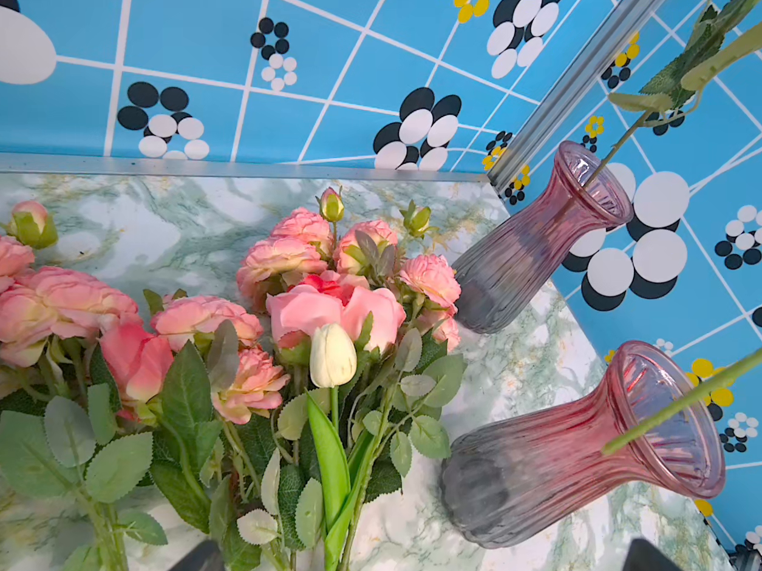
<question>Explaining to a person looking back at the camera: is the ribbed pink vase seen at (527, 467) on their left or right relative to the pink bloom seen at (252, 394)?</question>
<answer>Left.</answer>
<question>Rotate this picture by 180°. Which side is the ribbed pink vase seen at (527, 467) on relative to the pink bloom seen at (252, 394), right or left?</question>
<answer>Left.</answer>
